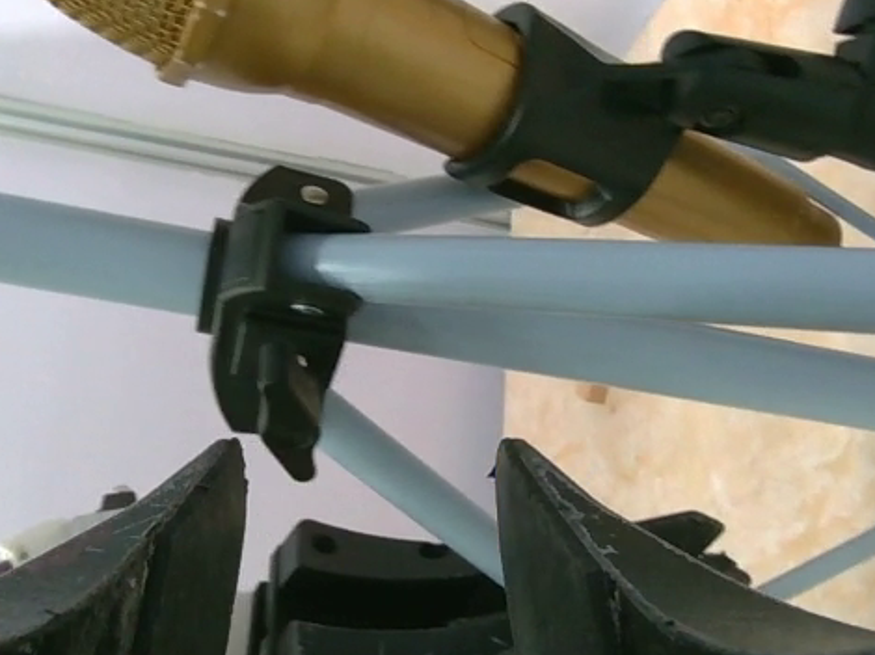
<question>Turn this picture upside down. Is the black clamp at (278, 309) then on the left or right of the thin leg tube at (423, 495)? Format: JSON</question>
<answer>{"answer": "right"}</answer>
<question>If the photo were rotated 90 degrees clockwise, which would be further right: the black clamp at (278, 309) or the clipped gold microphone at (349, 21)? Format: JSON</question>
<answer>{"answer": "the clipped gold microphone"}</answer>
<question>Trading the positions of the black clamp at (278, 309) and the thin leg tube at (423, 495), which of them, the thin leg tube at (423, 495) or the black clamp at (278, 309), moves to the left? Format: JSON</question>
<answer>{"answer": "the thin leg tube"}</answer>
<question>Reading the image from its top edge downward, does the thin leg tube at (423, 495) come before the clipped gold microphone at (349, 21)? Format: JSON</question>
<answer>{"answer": "no"}</answer>
